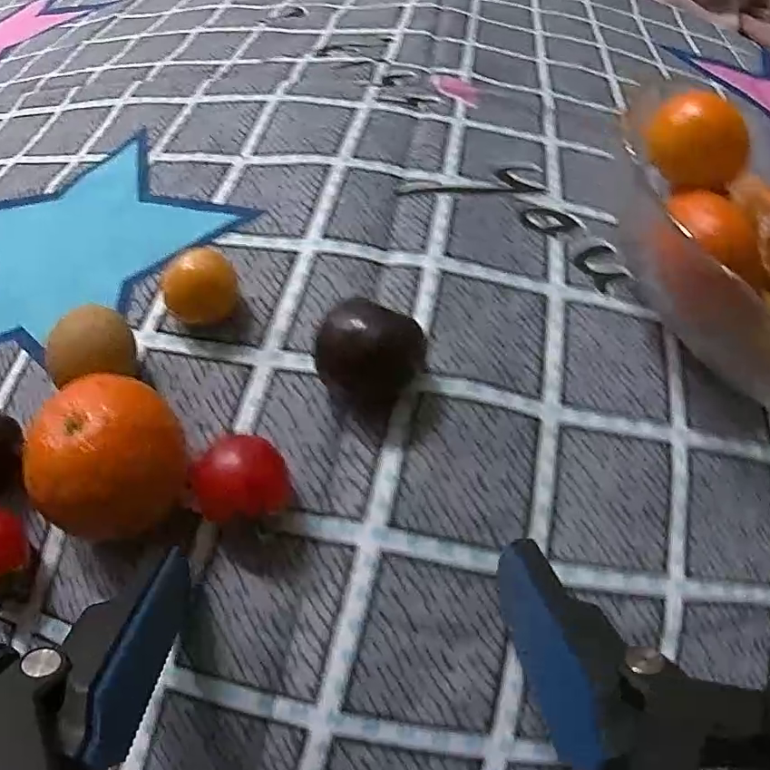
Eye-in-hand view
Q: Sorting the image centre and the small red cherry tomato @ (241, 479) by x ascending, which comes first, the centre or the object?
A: the object
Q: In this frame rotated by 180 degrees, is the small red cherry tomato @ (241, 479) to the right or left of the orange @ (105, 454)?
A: left
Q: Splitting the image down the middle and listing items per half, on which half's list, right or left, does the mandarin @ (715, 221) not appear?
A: left
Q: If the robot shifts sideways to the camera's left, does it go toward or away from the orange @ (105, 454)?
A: toward
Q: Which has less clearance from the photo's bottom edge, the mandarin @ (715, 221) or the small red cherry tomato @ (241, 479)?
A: the small red cherry tomato
